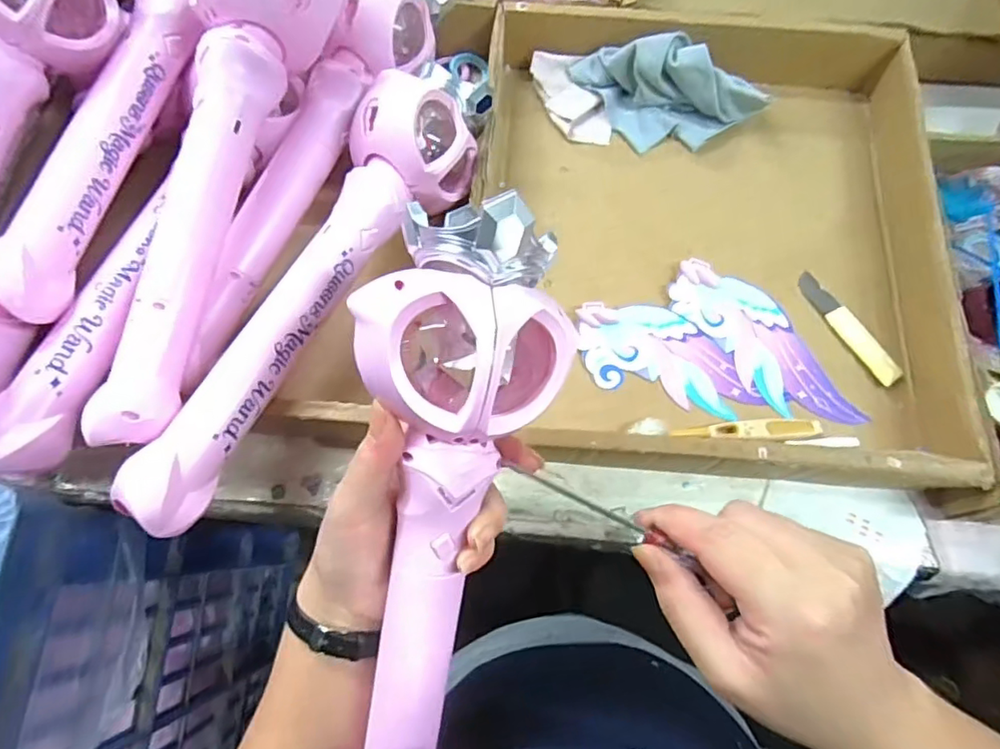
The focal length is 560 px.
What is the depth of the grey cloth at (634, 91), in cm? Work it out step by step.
Opposite edges: (556, 124), (769, 94)
Physical size parallel to the image plane ≈ 18.2 cm
Apparent size = √((769 − 556)² + (124 − 94)²) = 215 px
Depth = focal length × physical size / apparent size = 560 × 18.2 / 215 = 47.4 cm
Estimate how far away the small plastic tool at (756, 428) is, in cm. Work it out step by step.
Opposite edges: (671, 432), (823, 431)
Physical size parallel to the image plane ≈ 11.1 cm
Apparent size = √((823 − 671)² + (432 − 431)²) = 152 px
Depth = focal length × physical size / apparent size = 560 × 11.1 / 152 = 40.9 cm
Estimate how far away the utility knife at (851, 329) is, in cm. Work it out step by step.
Opposite edges: (800, 275), (896, 382)
Physical size parallel to the image plane ≈ 11.3 cm
Apparent size = √((896 − 800)² + (382 − 275)²) = 144 px
Depth = focal length × physical size / apparent size = 560 × 11.3 / 144 = 43.9 cm
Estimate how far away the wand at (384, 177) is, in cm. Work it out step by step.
Opposite edges: (446, 91), (153, 536)
Physical size parallel to the image plane ≈ 35.2 cm
Apparent size = √((446 − 153)² + (536 − 91)²) = 533 px
Depth = focal length × physical size / apparent size = 560 × 35.2 / 533 = 37.0 cm
